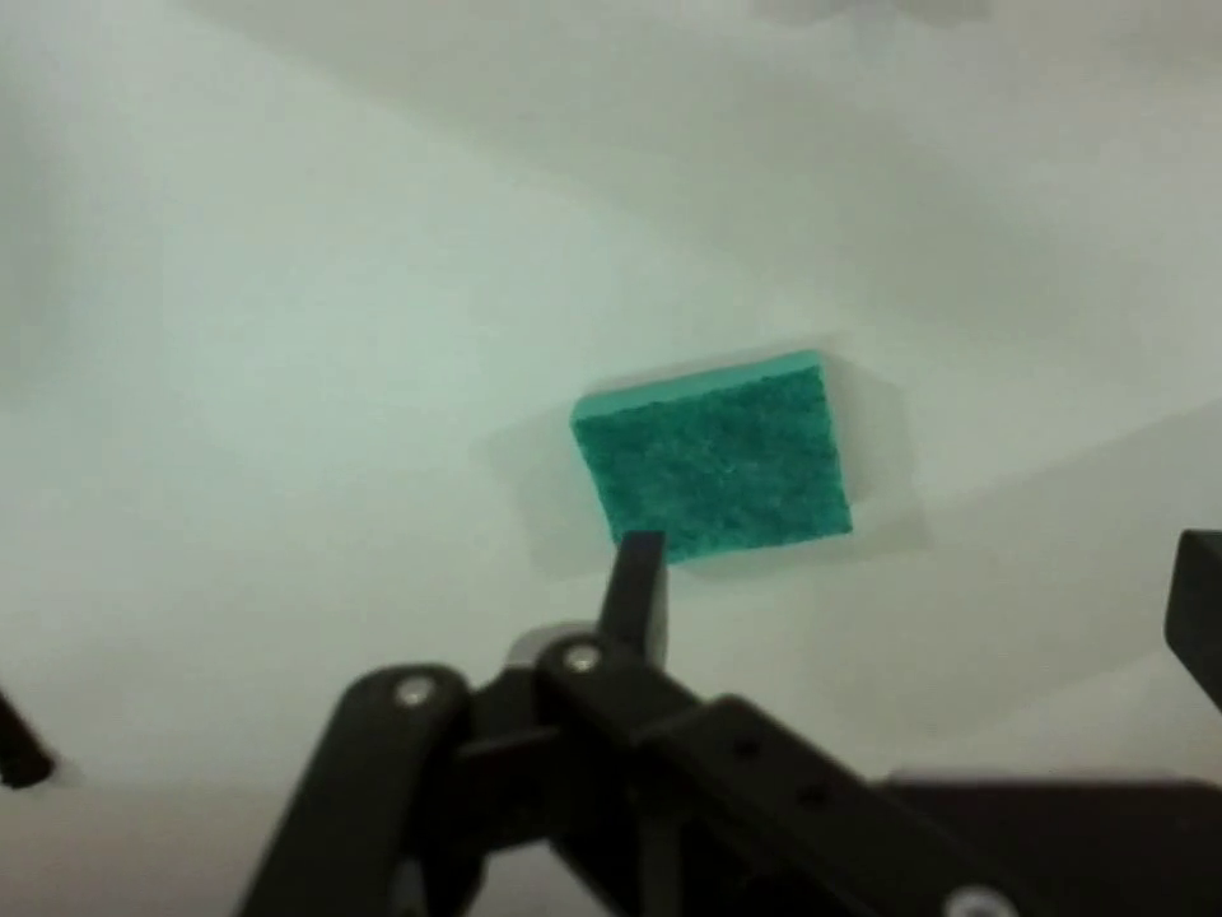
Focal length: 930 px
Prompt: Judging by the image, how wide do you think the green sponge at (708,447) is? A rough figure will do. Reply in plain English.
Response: To fit around the green sponge at (708,447), the fingers should spread 8 cm.

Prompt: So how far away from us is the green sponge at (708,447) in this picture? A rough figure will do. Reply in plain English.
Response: The estimated depth of the green sponge at (708,447) from the camera is 31 cm.

